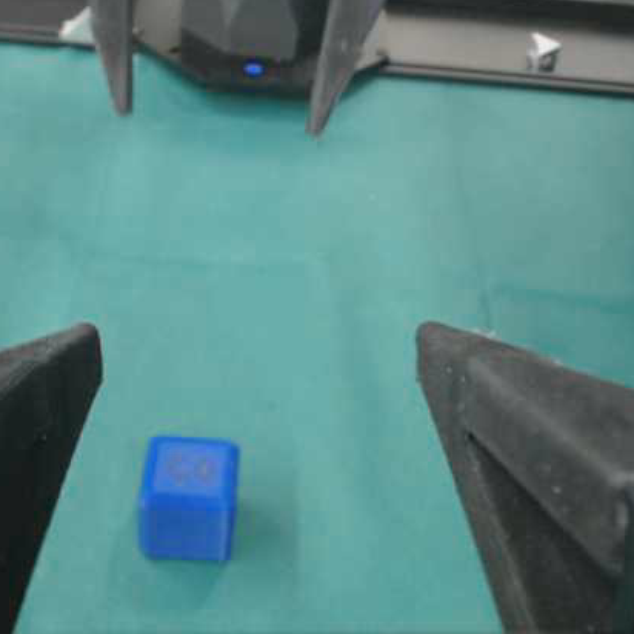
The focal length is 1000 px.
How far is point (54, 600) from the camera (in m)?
0.403
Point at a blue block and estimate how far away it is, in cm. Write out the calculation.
Pixel: (190, 488)
Opposite edges: (185, 559), (190, 439)
Span in the image = √((190 − 185)² + (559 − 439)²) = 120 px
Physical span ≈ 5.0 cm
Depth = focal length × physical span ÷ span in the image = 1000 × 5.0 ÷ 120 = 41.7 cm
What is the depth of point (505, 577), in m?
0.122
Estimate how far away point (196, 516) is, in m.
0.402
